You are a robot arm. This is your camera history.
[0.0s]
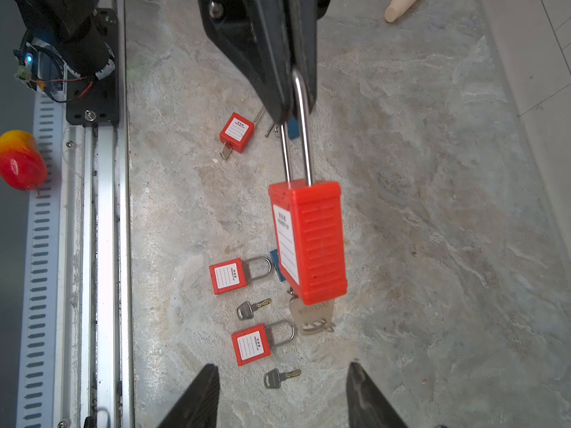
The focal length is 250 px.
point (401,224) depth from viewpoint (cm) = 42.9
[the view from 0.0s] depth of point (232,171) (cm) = 40.9
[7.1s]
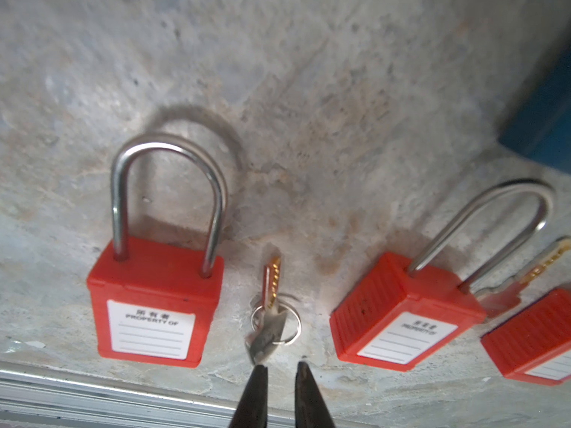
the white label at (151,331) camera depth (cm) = 8.5
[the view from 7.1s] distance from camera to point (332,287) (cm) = 10.9
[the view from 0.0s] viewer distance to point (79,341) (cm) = 31.0
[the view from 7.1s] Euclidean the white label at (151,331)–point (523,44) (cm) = 13.0
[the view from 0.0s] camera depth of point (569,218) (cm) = 48.1
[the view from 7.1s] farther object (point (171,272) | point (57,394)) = point (57,394)
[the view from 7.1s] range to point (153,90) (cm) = 6.4
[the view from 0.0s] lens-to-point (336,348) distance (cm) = 36.0
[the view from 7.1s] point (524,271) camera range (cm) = 11.2
